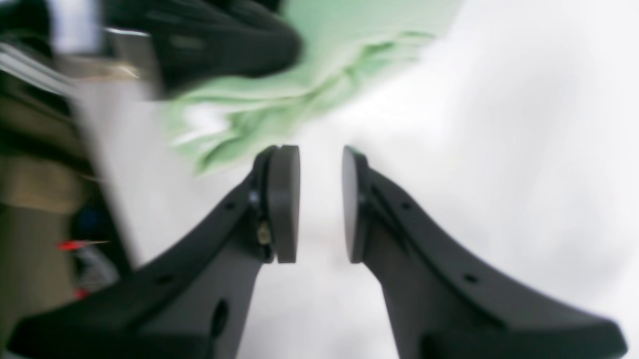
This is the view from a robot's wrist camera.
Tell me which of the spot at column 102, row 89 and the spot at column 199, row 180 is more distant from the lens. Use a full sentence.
Between the spot at column 102, row 89 and the spot at column 199, row 180, the one lying at greater depth is the spot at column 102, row 89.
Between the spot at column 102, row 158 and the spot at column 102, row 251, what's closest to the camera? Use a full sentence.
Weighing the spot at column 102, row 158 against the spot at column 102, row 251 for camera distance, the nearer is the spot at column 102, row 158.
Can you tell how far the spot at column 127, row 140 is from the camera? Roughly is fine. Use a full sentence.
From the look of it, the spot at column 127, row 140 is 29 cm from the camera.
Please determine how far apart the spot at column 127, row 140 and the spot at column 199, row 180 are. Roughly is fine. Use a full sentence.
The spot at column 127, row 140 and the spot at column 199, row 180 are 12 cm apart.
